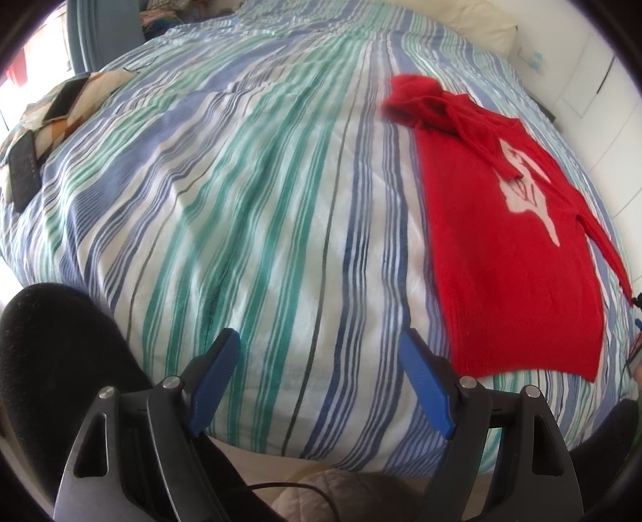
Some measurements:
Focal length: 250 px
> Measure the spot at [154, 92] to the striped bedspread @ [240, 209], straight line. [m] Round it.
They're about 0.34 metres apart.
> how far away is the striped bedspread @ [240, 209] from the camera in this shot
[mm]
Estimated at 162 millimetres.
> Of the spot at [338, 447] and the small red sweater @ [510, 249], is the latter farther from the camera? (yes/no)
Yes.
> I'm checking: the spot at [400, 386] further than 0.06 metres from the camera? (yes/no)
Yes.
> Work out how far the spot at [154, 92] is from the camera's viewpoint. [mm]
Depth: 263 millimetres.
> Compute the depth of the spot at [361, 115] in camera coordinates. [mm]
The camera is 242 millimetres from the spot at [361, 115].
